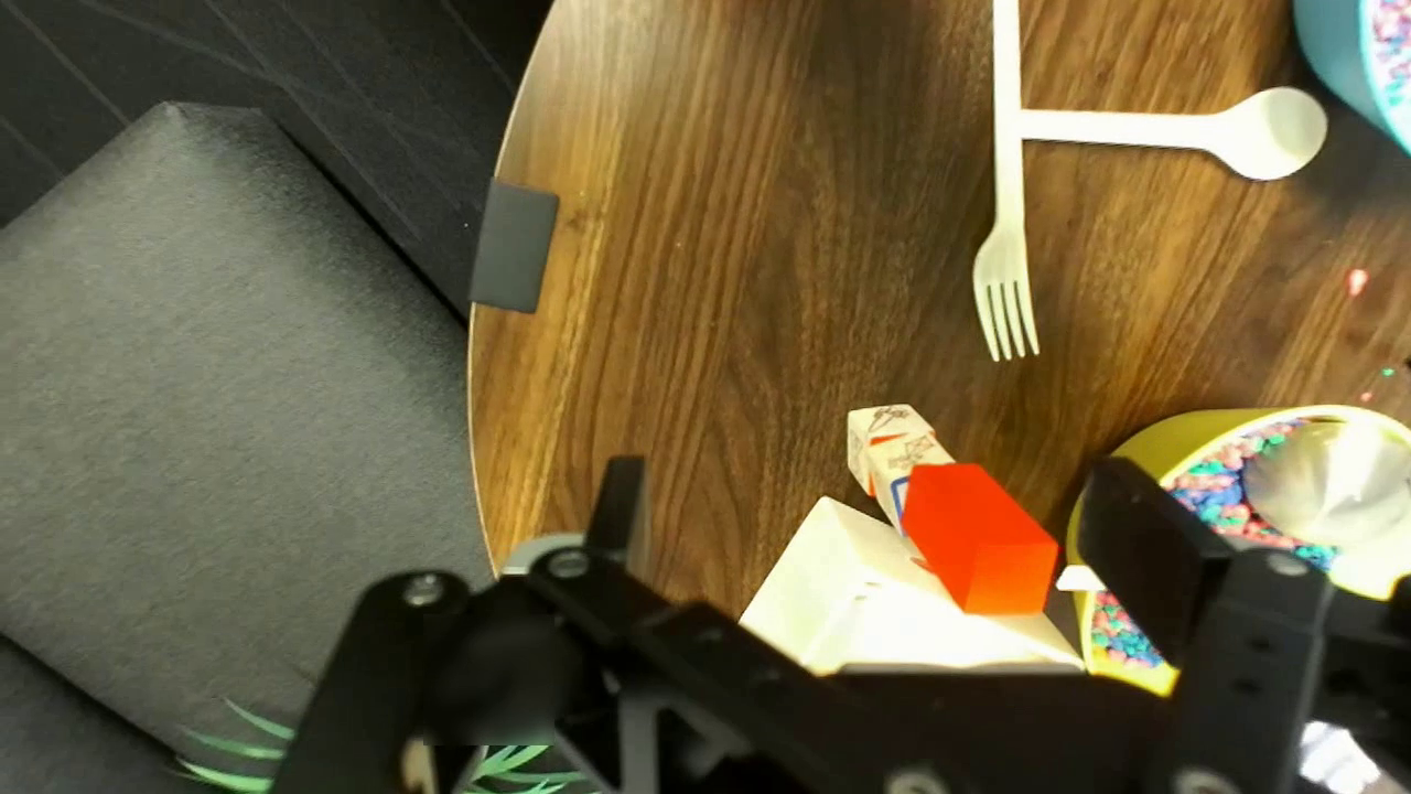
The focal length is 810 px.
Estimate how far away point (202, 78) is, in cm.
117.5
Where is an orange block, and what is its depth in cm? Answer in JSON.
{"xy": [987, 547], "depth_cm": 26.6}
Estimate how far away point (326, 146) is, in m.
1.23
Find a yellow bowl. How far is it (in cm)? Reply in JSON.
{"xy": [1183, 439], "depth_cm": 35.5}
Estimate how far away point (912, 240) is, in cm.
34.9
